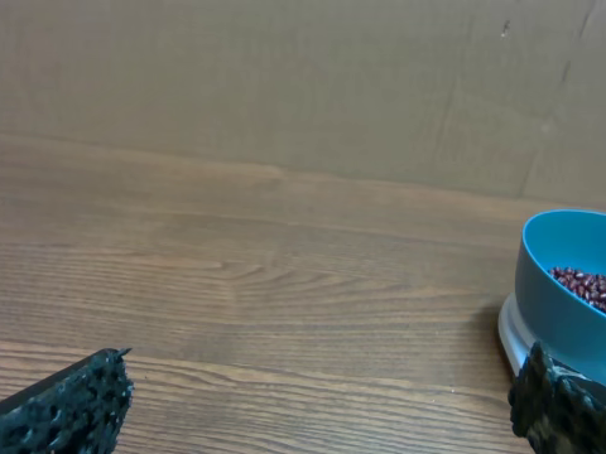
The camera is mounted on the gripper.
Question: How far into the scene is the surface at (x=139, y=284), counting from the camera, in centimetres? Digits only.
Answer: 36.3

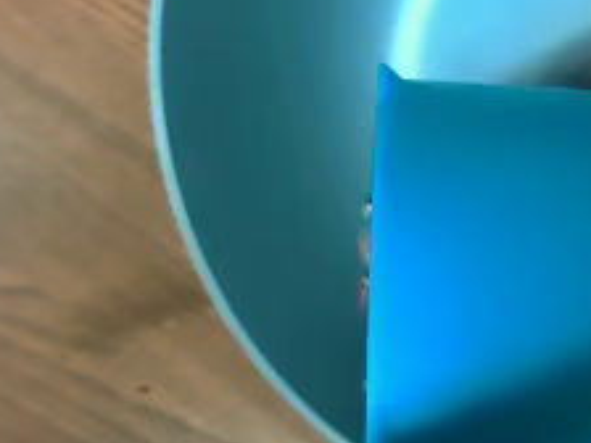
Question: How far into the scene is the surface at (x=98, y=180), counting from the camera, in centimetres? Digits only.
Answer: 35.8

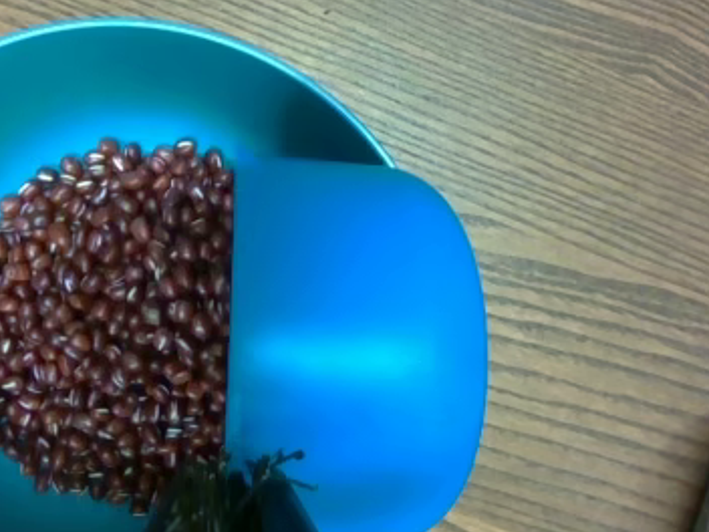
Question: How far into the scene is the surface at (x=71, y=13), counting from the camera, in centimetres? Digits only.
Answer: 24.4

